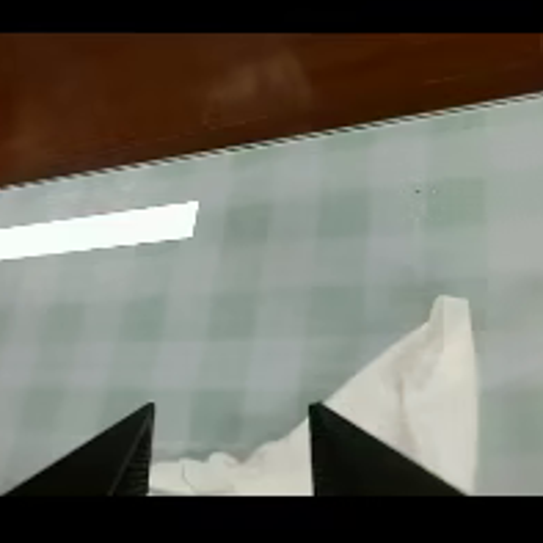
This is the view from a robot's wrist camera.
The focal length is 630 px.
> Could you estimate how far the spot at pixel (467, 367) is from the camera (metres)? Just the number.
0.379
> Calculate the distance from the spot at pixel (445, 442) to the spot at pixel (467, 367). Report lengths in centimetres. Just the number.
4.6
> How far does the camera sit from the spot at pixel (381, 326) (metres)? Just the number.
0.409
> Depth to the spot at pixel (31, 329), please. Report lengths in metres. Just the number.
0.509
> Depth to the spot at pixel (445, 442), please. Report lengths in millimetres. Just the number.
365
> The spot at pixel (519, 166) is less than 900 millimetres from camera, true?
yes
